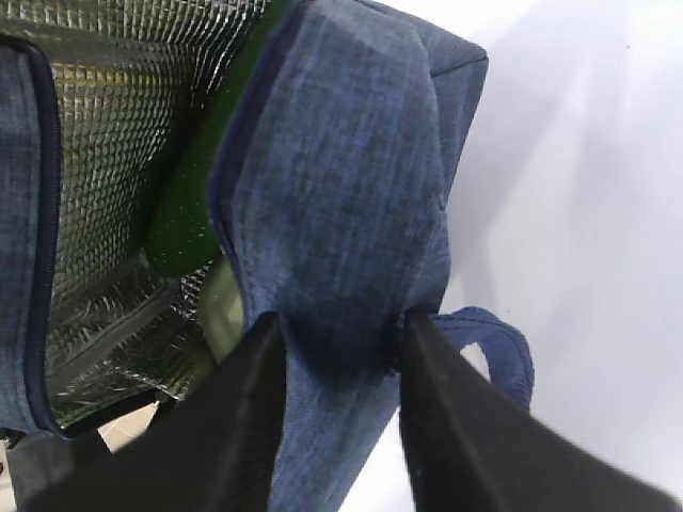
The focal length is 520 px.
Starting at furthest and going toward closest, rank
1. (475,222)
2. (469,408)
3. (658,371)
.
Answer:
(475,222), (658,371), (469,408)

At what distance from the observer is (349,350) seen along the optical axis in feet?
0.403

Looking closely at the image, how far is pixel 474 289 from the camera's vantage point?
0.282 metres

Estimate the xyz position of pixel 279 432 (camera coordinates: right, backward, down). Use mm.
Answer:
(-13, -109, 41)

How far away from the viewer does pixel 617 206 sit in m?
0.246

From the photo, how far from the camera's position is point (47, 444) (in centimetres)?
45.9

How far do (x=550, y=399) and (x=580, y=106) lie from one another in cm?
14.6

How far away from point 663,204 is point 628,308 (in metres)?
0.049

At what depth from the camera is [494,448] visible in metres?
0.068

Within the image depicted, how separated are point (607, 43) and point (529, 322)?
146 millimetres

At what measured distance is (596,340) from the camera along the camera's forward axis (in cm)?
24.1

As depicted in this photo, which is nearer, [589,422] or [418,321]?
[418,321]

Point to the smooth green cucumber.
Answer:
[197,181]

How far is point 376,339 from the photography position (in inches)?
4.80

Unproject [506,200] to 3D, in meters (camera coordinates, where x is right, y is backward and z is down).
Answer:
(0.087, -0.281, -0.019)

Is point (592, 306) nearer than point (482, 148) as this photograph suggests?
Yes

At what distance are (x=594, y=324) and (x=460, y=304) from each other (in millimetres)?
68

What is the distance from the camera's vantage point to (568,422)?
0.792 ft
